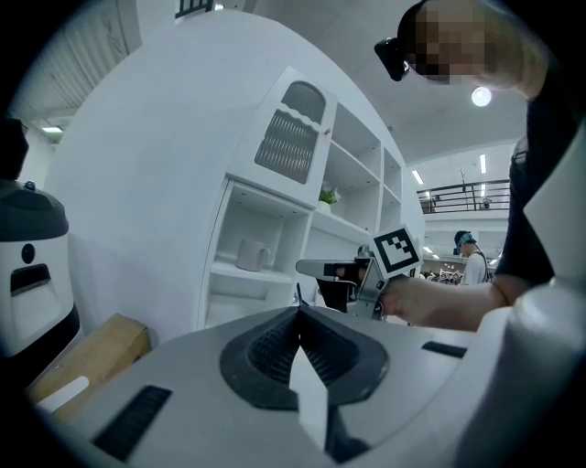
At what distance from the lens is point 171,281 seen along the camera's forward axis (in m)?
0.304

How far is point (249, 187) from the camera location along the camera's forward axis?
37.2 cm

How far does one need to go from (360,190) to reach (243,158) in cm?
70.5

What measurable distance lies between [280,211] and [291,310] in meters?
0.461

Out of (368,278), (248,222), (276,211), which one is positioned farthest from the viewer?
(248,222)

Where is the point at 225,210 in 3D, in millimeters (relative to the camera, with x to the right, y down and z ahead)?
(-187, -67, 349)

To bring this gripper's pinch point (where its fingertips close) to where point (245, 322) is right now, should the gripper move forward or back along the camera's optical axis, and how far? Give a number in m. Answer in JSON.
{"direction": "back", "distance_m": 0.031}

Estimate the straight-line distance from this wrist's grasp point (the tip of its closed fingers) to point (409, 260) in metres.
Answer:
0.151

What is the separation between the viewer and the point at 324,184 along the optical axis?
2.051 feet

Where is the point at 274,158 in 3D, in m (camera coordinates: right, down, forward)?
(-0.063, -0.238, 0.393)

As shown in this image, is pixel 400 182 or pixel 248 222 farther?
pixel 400 182

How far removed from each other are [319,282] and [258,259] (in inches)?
8.97

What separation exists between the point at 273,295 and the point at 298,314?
50.3 centimetres

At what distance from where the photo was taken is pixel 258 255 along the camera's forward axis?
1.351 ft

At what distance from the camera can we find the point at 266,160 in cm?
38.2

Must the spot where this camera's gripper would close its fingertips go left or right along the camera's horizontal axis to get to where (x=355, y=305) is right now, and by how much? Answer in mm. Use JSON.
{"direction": "right", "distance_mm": 82}

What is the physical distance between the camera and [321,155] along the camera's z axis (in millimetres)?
467

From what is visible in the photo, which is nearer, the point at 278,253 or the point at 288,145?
the point at 288,145

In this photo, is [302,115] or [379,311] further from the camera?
[302,115]

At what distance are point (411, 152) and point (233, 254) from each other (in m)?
6.566

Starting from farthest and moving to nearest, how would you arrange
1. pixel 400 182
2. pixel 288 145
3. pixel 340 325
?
pixel 400 182, pixel 288 145, pixel 340 325

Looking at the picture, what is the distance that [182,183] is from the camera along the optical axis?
0.339 m

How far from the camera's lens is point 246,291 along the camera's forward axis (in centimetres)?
59.6

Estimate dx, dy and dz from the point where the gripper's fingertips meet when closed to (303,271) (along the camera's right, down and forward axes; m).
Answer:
(0.007, 0.009, 0.126)

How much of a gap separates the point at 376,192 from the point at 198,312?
3.079 ft

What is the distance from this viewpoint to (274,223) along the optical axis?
2.128 feet

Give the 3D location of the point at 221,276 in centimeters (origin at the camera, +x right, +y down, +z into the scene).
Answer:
(-31.8, 17.9, 54.3)
